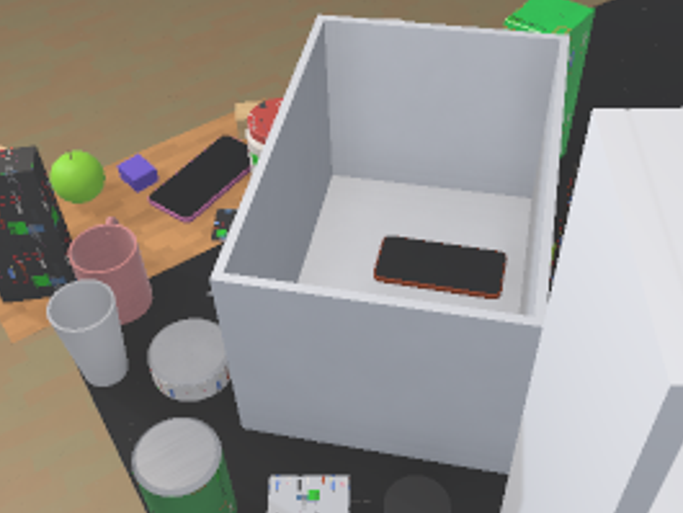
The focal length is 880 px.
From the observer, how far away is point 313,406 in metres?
0.796

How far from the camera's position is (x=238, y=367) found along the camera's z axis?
776 millimetres

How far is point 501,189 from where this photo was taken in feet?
3.463

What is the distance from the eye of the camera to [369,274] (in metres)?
0.981

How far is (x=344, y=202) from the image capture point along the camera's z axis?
1.062m

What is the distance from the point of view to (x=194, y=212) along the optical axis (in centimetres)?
105.1

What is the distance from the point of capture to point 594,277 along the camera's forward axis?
1.479 feet

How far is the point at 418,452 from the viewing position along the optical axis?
0.816 m

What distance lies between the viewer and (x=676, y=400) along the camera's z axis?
1.131ft
